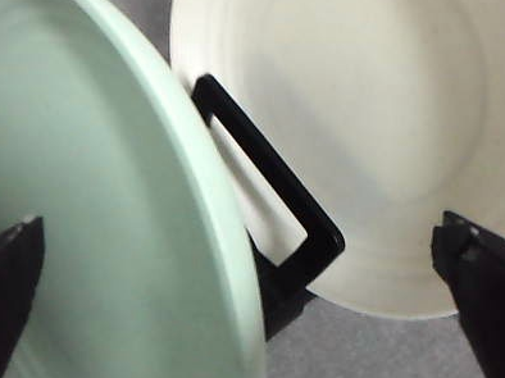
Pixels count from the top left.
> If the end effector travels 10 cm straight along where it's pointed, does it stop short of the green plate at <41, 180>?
No
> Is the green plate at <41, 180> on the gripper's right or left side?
Left
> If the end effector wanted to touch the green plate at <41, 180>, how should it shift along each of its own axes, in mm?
Left 73 mm, down 24 mm, forward 76 mm
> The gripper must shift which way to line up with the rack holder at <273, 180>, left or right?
Right
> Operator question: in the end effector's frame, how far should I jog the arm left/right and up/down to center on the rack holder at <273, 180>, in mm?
Right 15 mm, down 54 mm
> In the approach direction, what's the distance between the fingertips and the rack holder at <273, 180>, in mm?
About 134 mm
